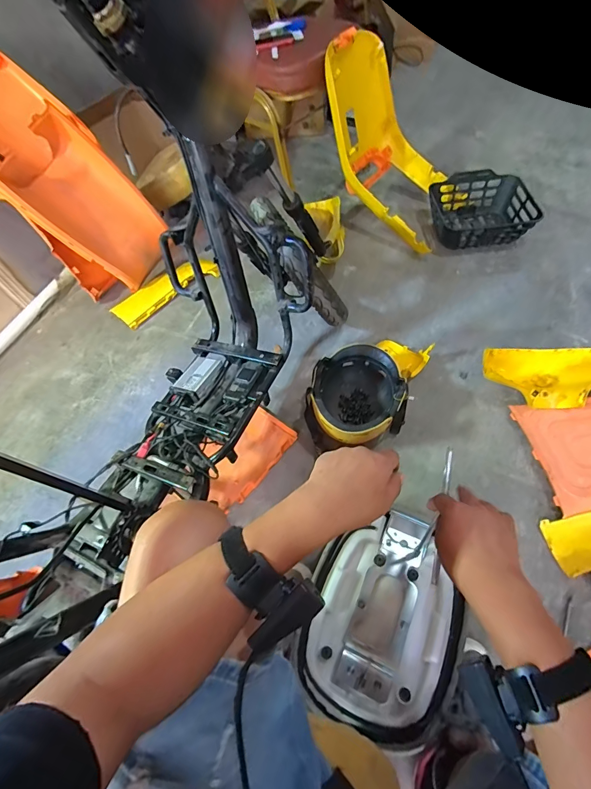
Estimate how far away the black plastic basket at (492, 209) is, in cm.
125.6
